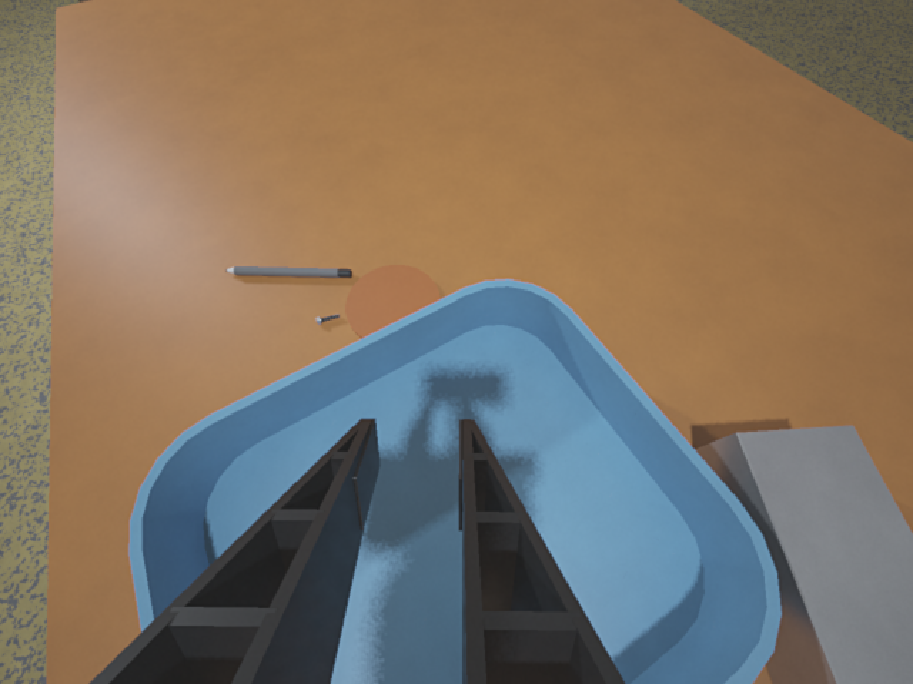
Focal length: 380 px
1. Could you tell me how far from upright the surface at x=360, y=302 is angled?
90 degrees
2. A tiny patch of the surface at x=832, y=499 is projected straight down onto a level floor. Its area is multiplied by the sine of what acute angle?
90 degrees
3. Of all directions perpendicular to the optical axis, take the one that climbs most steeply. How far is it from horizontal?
28 degrees
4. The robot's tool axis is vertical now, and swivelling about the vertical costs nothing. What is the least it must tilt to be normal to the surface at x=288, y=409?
90 degrees
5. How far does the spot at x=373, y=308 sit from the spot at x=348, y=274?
45 millimeters
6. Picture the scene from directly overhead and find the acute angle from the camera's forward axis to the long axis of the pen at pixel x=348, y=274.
84 degrees
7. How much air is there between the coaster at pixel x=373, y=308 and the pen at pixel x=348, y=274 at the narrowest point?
8 millimeters
